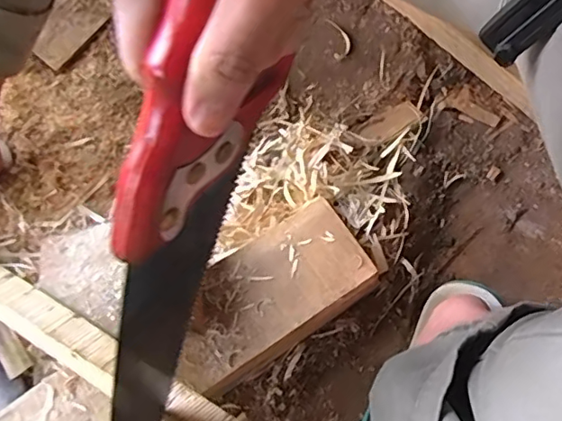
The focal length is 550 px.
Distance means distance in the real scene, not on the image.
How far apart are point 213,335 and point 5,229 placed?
25.9cm

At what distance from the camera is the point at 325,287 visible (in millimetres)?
500

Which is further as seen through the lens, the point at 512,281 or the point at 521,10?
the point at 512,281

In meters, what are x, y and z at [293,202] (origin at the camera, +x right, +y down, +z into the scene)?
(0.015, -0.008, 0.563)

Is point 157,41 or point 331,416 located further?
point 331,416

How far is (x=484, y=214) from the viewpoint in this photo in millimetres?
569

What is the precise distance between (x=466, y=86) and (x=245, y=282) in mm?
328

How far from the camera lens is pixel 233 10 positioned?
19.2 cm

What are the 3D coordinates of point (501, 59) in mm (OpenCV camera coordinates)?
(145, -98, 342)

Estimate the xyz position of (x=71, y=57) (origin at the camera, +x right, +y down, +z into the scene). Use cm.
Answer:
(-25.1, -18.7, 71.1)

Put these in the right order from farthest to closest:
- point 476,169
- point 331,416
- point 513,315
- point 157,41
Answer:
point 476,169 > point 331,416 > point 513,315 > point 157,41

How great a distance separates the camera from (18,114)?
0.670m

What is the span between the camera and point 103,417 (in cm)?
48.6

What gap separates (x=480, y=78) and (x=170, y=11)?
19.02 inches

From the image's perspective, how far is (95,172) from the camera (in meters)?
0.626

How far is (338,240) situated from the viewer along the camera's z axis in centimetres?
51.7

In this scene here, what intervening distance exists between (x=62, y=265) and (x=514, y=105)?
47.4cm

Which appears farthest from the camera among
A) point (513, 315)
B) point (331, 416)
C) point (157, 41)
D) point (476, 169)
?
point (476, 169)

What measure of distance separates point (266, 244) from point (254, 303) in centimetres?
5.8

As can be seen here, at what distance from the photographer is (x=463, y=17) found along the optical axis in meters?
0.452

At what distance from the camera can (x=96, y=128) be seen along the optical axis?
66.4cm

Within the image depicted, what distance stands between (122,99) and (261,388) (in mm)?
381
